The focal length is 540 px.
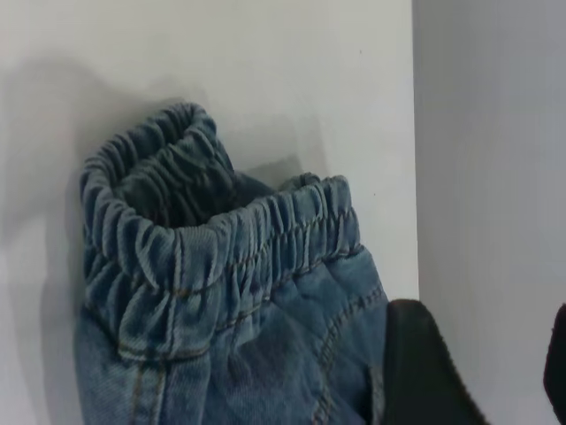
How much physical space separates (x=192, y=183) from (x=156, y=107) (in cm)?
3.2

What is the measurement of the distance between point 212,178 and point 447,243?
0.336 m

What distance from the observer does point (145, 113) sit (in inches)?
7.96

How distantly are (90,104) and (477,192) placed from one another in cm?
35.0

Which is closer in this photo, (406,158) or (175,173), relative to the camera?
(175,173)

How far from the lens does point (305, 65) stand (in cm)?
26.3

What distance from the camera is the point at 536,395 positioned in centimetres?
12.2

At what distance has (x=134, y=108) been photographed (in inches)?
7.80

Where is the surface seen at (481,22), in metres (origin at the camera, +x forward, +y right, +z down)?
(0.388, 0.136, -0.140)

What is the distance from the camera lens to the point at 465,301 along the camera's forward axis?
1.701 ft

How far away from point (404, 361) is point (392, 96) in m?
0.268

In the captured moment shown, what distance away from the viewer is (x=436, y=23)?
0.399m

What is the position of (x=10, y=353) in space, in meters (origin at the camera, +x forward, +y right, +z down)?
(0.187, -0.095, 0.046)

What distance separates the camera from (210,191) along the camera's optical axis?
211 millimetres

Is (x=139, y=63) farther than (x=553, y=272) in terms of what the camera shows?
No

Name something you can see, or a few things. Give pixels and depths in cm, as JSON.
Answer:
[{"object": "waistband", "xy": [203, 248], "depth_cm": 17.1}]

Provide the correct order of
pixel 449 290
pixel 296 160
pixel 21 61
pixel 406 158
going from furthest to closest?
pixel 449 290 > pixel 406 158 > pixel 296 160 > pixel 21 61

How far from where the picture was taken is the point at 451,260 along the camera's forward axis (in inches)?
19.77
